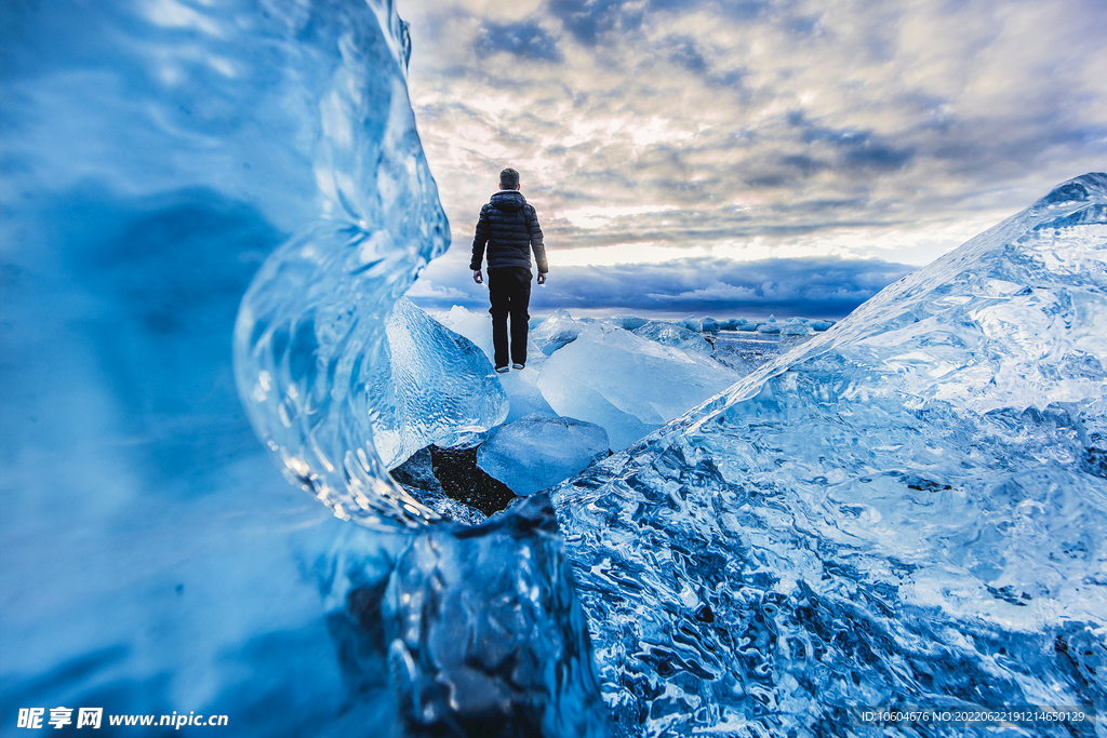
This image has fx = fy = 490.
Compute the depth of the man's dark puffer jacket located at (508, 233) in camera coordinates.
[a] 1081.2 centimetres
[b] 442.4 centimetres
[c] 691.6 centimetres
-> [b] 442.4 centimetres
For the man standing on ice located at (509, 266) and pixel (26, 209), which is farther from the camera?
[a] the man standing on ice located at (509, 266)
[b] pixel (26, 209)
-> [a] the man standing on ice located at (509, 266)
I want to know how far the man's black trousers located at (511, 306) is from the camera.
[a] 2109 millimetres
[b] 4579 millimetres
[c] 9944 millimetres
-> [b] 4579 millimetres
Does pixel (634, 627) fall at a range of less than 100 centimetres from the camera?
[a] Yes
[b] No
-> [b] No
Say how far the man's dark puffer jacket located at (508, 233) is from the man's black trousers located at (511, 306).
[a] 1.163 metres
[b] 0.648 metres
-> [b] 0.648 metres
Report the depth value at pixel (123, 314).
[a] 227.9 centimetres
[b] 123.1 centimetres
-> [b] 123.1 centimetres
